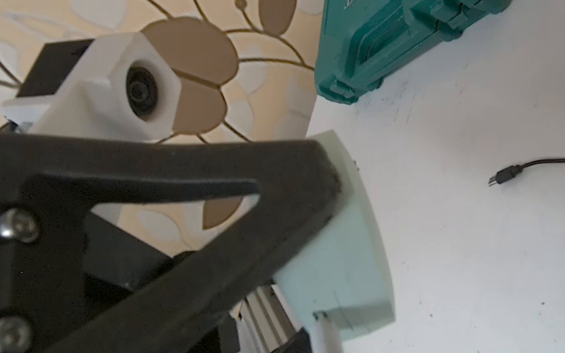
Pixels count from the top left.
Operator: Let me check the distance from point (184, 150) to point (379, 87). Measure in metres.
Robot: 0.389 metres
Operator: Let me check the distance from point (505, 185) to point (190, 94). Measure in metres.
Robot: 0.474 metres
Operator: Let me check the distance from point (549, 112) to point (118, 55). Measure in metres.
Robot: 0.245 metres
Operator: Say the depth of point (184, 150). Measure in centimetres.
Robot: 9.2 centimetres
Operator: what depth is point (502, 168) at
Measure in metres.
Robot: 0.273 metres
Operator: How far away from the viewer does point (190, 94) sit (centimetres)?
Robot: 62.9 centimetres
